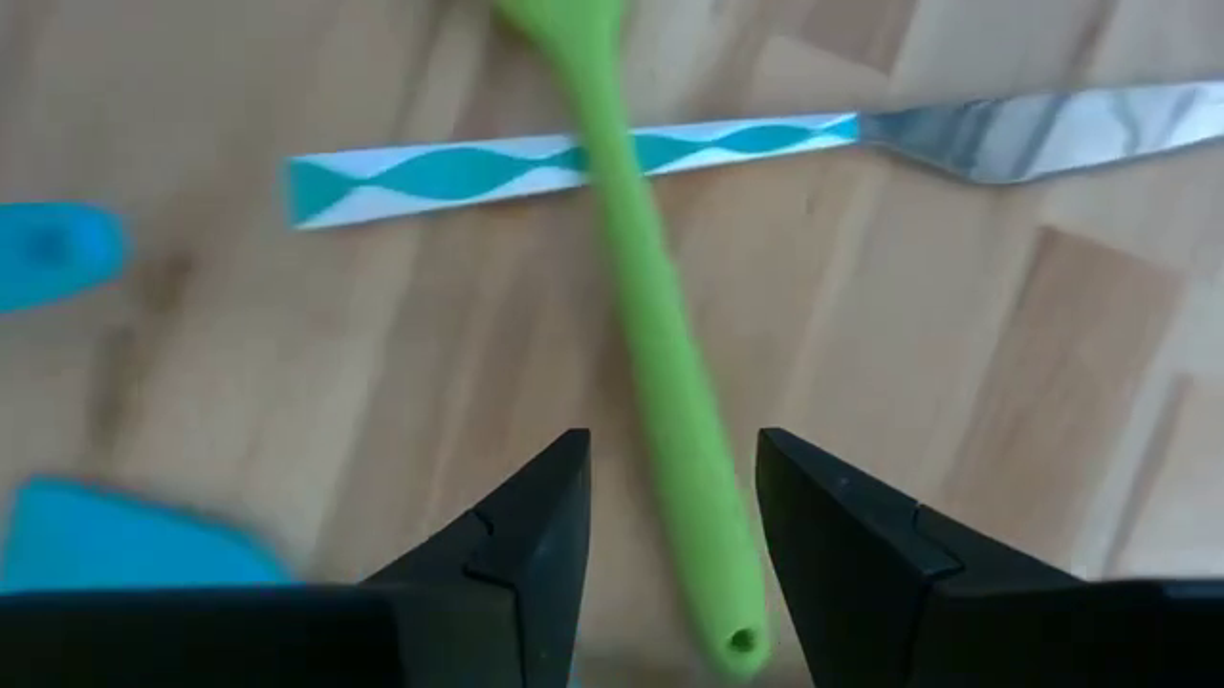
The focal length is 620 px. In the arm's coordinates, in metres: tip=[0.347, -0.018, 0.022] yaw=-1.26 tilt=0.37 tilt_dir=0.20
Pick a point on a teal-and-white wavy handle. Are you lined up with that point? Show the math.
Teal-and-white wavy handle: pixel (576, 161)
Where the gripper would land: (665, 430)
Error right in the picture ≈ -0.018 m
Error up in the picture ≈ 0.057 m
Picture right, in the arm's axes = (cos(yaw), sin(yaw)) = (cos(-1.26), sin(-1.26)) = (0.306, -0.952)
Picture up, in the arm's axes = (-sin(yaw), cos(yaw)) = (0.952, 0.306)
Move = error right × picture right + error up × picture up = -0.018 × (0.306, -0.952) + 0.057 × (0.952, 0.306) = (0.049, 0.035) m
Target = tip + move = (0.347, -0.018) + (0.049, 0.035) = (0.396, 0.017) m
Distance to move = √(0.049² + 0.035²) = 0.060 m
Lined up (within 0.02 m)? 0.060 ≥ 0.02, so no
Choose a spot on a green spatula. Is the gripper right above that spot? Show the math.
Green spatula: pixel (641, 287)
Where the gripper would land: (665, 430)
Error right in the picture ≈ -0.005 m
Error up in the picture ≈ 0.031 m
Picture right, in the arm's axes = (cos(yaw), sin(yaw)) = (cos(-1.26), sin(-1.26)) = (0.306, -0.952)
Picture up, in the arm's axes = (-sin(yaw), cos(yaw)) = (0.952, 0.306)
Move = error right × picture right + error up × picture up = -0.005 × (0.306, -0.952) + 0.031 × (0.952, 0.306) = (0.028, 0.014) m
Target = tip + move = (0.347, -0.018) + (0.028, 0.014) = (0.375, -0.004) m
Distance to move = √(0.028² + 0.014²) = 0.031 m
Lined up (within 0.02 m)? 0.031 ≥ 0.02, so no
